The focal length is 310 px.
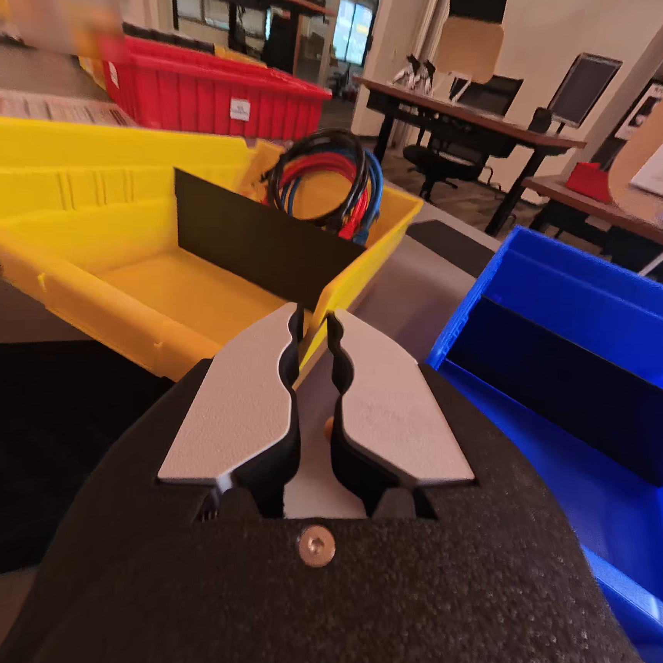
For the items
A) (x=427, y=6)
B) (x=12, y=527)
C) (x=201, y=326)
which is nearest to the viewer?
(x=12, y=527)

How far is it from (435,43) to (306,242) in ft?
18.415

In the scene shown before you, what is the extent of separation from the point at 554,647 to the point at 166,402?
8.4 centimetres

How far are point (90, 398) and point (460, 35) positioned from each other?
2.264 meters

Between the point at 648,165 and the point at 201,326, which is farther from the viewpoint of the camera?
the point at 648,165

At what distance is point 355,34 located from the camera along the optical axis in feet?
16.250

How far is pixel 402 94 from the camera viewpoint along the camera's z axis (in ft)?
5.609

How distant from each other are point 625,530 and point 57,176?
1.447 ft

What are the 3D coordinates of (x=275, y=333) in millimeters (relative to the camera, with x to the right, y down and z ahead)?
(-20, 1, 106)

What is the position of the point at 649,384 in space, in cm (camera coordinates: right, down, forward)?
(21.9, 3.7, 22.7)

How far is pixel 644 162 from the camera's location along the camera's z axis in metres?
0.318

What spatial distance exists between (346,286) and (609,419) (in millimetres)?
243

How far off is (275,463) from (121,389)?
6.44 inches

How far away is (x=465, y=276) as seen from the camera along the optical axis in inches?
18.13

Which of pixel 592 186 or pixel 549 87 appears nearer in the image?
pixel 592 186

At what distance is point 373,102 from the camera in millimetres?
1910

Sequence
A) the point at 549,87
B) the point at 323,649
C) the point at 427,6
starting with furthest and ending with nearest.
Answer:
1. the point at 427,6
2. the point at 549,87
3. the point at 323,649

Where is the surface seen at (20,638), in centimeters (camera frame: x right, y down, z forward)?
(-4.4, 4.3, 4.1)

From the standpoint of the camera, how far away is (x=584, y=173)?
1.421 meters

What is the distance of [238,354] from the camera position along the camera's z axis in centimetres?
9.6

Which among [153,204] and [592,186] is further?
[592,186]

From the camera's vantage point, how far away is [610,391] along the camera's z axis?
0.797 feet

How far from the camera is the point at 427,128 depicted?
5.794 ft
